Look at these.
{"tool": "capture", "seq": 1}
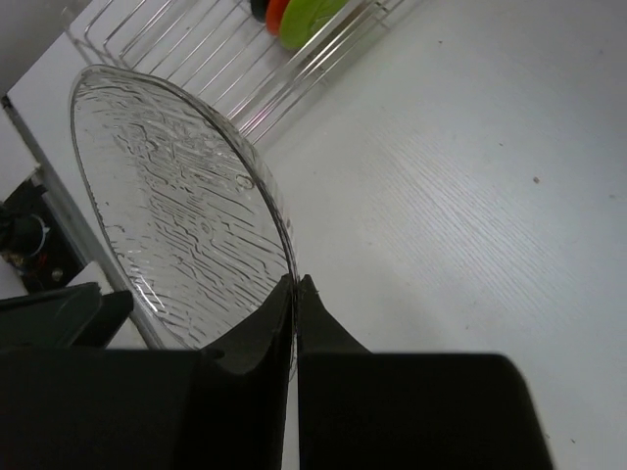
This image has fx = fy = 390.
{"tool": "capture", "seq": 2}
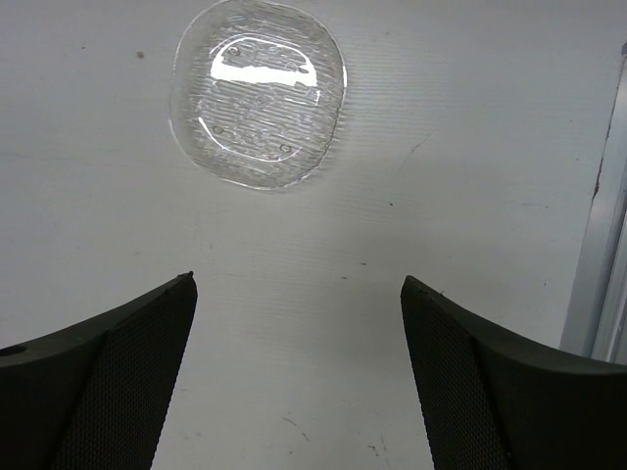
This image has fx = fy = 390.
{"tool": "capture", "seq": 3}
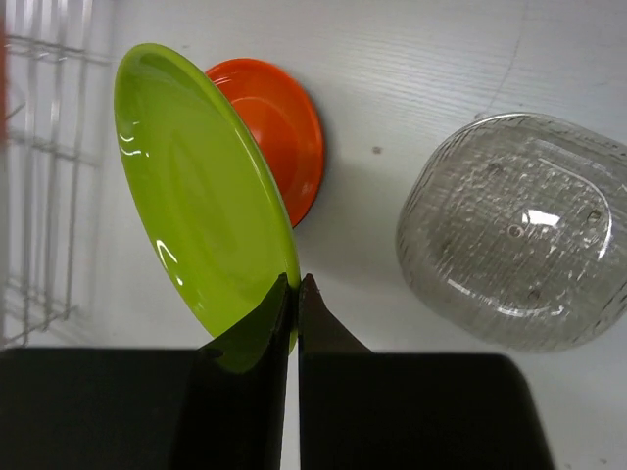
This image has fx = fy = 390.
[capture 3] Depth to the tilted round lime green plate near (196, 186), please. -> around 200 mm
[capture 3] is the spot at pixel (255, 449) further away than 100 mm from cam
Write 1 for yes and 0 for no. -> 0
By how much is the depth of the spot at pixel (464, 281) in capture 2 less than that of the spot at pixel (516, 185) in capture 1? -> 95 mm
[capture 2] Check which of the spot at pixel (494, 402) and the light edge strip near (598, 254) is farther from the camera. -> the light edge strip near (598, 254)
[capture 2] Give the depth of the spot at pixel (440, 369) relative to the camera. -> around 103 mm
